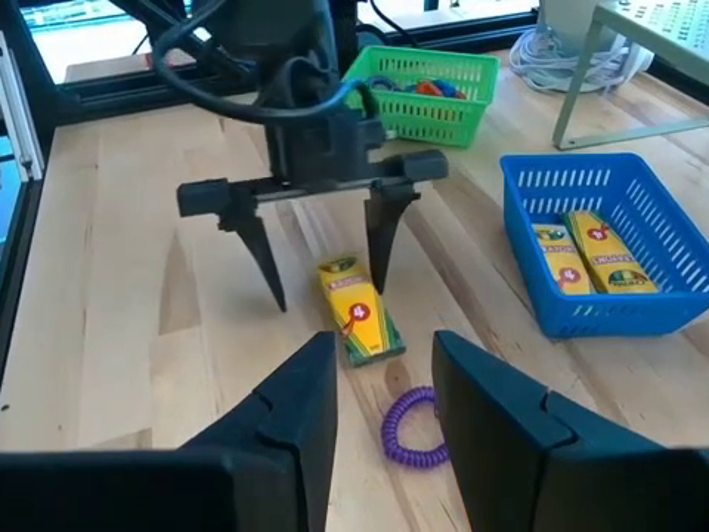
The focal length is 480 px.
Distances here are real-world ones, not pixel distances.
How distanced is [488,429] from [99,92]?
0.664 meters

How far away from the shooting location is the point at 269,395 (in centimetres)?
7.2

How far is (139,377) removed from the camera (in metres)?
0.314

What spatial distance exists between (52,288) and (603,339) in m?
0.413

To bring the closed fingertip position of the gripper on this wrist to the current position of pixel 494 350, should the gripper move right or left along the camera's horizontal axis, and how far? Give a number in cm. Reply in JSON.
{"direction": "right", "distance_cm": 8.5}

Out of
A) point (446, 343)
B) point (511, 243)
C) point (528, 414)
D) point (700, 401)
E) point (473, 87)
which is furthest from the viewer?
point (473, 87)

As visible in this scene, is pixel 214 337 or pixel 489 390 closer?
pixel 489 390

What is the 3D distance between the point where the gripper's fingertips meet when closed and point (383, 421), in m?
0.195

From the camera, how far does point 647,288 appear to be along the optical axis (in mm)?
337

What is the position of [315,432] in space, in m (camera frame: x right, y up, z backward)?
(-0.006, -0.024, -0.069)

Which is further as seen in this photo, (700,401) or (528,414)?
(700,401)

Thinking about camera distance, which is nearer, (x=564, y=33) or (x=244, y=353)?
(x=244, y=353)

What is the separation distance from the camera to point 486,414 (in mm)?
75

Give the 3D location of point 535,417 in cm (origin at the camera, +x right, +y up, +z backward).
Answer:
(2.5, -2.1, -6.6)

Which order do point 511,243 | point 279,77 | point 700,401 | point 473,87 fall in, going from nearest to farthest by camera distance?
point 279,77
point 700,401
point 511,243
point 473,87

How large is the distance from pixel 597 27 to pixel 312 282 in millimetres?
327

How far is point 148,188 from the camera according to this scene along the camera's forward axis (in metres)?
0.465

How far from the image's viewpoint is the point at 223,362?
321 mm

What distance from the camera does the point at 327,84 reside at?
282 mm

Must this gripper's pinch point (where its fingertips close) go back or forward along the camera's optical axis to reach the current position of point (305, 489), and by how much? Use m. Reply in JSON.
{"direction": "back", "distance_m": 0.046}

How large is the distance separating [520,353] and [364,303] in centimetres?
11.0

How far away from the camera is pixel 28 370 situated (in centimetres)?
31.9

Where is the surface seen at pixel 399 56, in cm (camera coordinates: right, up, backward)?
(5.2, 24.3, -55.5)

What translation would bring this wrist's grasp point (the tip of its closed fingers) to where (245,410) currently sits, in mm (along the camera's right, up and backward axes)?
(-24, -2, 42)

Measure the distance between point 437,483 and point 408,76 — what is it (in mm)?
457

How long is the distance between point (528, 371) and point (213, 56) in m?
0.493

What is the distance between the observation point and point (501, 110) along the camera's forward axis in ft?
1.835
